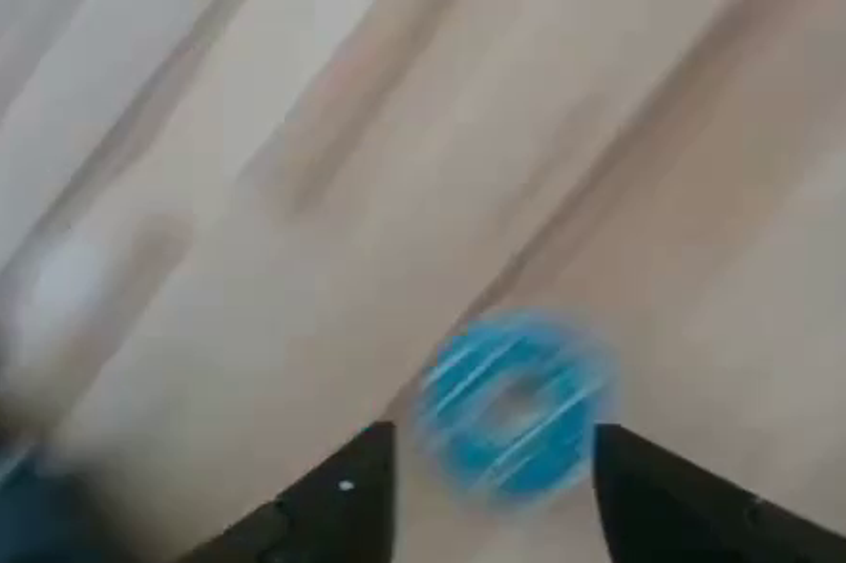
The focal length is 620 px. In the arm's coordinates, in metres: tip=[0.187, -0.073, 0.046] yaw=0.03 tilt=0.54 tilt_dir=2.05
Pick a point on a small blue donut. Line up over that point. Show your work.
Small blue donut: at (508, 405)
Spot straight below the gripper: (531, 450)
Offset right in the image ≈ -0.006 m
Offset up in the image ≈ 0.011 m
Image right, in the arm's axes = (cos(yaw), sin(yaw)) = (cos(0.03), sin(0.03)) = (1.000, 0.030)
Image up, in the arm's axes = (-sin(yaw), cos(yaw)) = (-0.030, 1.000)
Move = offset right × image right + offset up × image up = -0.006 × (1.000, 0.030) + 0.011 × (-0.030, 1.000) = (-0.006, 0.011) m
Goal = tip + move = (0.187, -0.073) + (-0.006, 0.011) = (0.181, -0.062) m
Distance to move = √((-0.006)² + 0.011²) = 0.013 m
Already lined up (within 0.02 m)? 0.013 < 0.02, so yes
